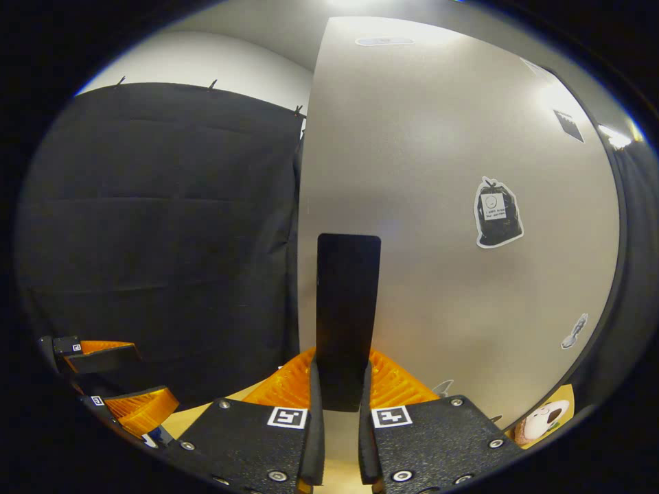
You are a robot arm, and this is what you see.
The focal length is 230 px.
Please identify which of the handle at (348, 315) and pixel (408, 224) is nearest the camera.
the handle at (348, 315)
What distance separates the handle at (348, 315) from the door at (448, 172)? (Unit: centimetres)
12.2 centimetres
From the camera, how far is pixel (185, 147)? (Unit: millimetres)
496 millimetres
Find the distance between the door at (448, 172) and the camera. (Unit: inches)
4.9 inches
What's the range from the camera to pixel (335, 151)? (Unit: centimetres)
15.0 centimetres
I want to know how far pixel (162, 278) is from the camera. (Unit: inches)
20.2 inches
